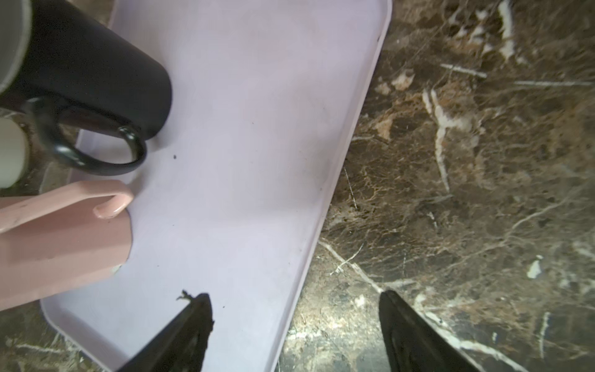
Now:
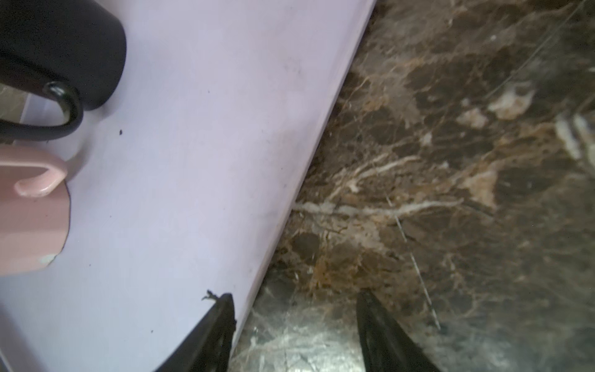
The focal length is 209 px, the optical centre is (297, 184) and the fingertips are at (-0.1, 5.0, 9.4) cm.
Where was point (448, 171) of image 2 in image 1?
[367, 119]
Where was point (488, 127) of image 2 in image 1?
[390, 94]
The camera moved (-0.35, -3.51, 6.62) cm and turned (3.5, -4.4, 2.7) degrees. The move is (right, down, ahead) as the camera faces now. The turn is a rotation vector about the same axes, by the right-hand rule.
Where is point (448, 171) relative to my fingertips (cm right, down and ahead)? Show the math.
In image 1: (367, 119)
Lens distortion: small
Corrected for the turn = (367, 119) rotated by (-3.5, 4.4, -2.7) degrees = (381, 128)
Disparity in x = 381 − 448 = -67 px
Pixels from centre = 381 − 297 = 84 px
Depth = (focal length × move right − pixels from centre × move ahead) ÷ disparity = (209 × (-0.35) − 84 × 6.62) ÷ (-67) = (-73.15 − 556.08) ÷ (-67) = -629.23 ÷ (-67) = 9.4 cm
Right of the camera = (x − centre x) × depth ÷ focal length = (448 − 297) × 9.4 ÷ 209 = 6.8 cm
Down from the camera = (y − centre y) × depth ÷ focal length = (171 − 184) × 9.4 ÷ 209 = -0.6 cm
Offset = (right, down, depth) − fingertips = (6.8, -0.6, 9.4) − (-0.1, 5.0, 9.4) = (6.9, -5.6, 0.0) cm
Would closing now pinch that exact spot? no
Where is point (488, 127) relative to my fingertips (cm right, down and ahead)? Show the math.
In image 1: (390, 94)
Lens distortion: small
Corrected for the turn = (390, 94) rotated by (-3.5, 4.4, -2.7) degrees = (403, 101)
Disparity in x = 403 − 488 = -85 px
Pixels from centre = 403 − 297 = 106 px
Depth = (focal length × move right − pixels from centre × move ahead) ÷ disparity = (209 × (-0.35) − 106 × 6.62) ÷ (-85) = (-73.15 − 701.72) ÷ (-85) = -774.87 ÷ (-85) = 9.1 cm
Right of the camera ≈ 8.4 cm
Down from the camera ≈ -2.3 cm
Offset = (right, down, depth) − fingertips = (8.4, -2.3, 9.1) − (-0.1, 5.0, 9.4) = (8.5, -7.3, -0.3) cm
Would closing now pinch that exact spot? no
